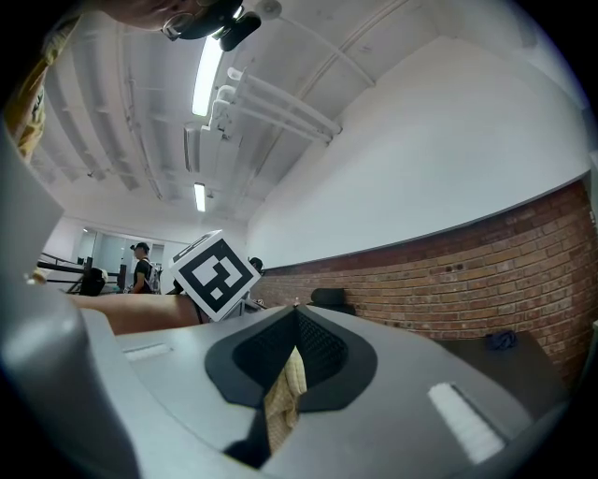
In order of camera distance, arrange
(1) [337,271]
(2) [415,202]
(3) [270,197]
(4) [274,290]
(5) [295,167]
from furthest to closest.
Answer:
1. (3) [270,197]
2. (4) [274,290]
3. (5) [295,167]
4. (1) [337,271]
5. (2) [415,202]

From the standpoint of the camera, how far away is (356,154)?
118.7 centimetres

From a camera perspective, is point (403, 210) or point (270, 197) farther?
point (270, 197)

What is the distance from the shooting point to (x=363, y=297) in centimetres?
108.7

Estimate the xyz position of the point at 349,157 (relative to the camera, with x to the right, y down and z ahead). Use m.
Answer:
(0.510, -0.792, 1.255)

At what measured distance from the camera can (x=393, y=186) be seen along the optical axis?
0.878 m

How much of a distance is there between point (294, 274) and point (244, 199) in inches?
95.86

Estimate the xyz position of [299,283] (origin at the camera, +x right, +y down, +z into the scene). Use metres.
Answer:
(0.008, 0.664, 1.932)

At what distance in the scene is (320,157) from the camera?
1676 mm

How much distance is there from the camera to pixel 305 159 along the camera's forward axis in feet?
6.524

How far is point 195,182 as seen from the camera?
7.435 feet

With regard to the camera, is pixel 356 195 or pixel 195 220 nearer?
pixel 356 195

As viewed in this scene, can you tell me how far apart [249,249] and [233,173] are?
224.0cm

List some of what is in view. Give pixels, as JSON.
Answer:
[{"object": "garment", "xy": [285, 398]}]

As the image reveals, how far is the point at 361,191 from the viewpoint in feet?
3.693

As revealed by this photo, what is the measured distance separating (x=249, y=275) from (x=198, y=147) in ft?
7.458

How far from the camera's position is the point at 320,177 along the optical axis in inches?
63.74

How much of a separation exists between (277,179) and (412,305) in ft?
9.150
